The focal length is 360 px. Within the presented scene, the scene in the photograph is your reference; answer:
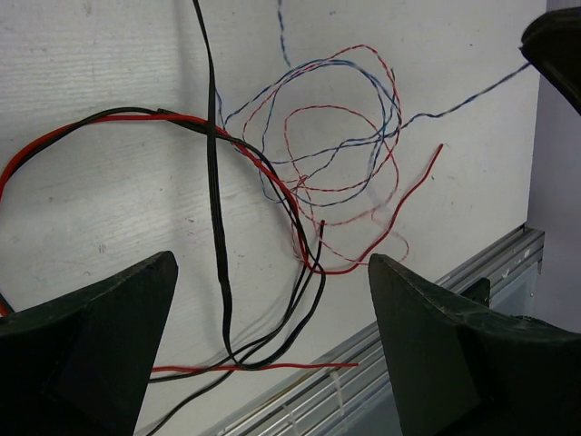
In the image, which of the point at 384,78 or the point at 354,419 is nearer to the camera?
the point at 384,78

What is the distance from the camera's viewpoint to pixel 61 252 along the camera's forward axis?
23.3 cm

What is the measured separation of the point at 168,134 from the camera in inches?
10.07

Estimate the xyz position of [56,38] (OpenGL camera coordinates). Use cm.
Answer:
(-13.4, 10.8, -20.8)

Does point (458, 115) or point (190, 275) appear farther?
point (458, 115)

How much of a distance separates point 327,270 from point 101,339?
29.8 cm

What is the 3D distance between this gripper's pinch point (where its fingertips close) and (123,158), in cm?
15.2

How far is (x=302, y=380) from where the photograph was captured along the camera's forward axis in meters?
0.394

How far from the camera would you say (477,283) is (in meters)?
0.572

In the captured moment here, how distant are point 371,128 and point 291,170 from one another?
107mm

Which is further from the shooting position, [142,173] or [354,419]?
[354,419]

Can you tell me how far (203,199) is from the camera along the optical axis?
281 millimetres

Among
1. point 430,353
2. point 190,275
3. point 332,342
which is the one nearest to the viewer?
point 430,353

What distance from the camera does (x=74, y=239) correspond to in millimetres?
236

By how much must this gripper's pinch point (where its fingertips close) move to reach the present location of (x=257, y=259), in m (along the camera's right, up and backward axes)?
(-0.018, -0.017, -0.173)

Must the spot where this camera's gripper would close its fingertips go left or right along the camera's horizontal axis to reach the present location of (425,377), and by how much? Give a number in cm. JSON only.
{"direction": "right", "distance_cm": 4.2}

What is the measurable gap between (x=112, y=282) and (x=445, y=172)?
44.1 cm

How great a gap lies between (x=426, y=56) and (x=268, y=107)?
0.213 meters

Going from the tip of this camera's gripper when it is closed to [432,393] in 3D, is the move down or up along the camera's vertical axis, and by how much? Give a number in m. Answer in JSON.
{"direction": "down", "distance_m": 0.025}

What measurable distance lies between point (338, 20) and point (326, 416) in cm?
43.3

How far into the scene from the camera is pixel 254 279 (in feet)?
1.065

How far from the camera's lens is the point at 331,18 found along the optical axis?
0.311 metres

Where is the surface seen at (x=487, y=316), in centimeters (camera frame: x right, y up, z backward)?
(4.7, -2.2, -8.1)

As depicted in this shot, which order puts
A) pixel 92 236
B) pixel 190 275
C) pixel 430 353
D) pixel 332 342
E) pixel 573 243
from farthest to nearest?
1. pixel 573 243
2. pixel 332 342
3. pixel 190 275
4. pixel 92 236
5. pixel 430 353

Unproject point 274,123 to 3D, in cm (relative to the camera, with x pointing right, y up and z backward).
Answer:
(-0.8, 8.3, -30.2)

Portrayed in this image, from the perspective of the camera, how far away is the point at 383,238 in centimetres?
41.5

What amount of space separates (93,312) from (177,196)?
7.39 inches
